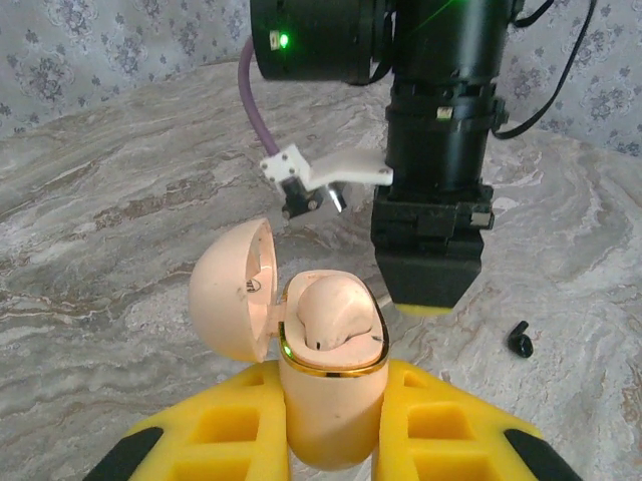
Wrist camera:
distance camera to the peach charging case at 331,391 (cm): 6.9
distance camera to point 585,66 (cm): 56.4
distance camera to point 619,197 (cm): 44.7
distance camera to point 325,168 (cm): 24.1
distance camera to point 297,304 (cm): 8.1
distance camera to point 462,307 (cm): 30.6
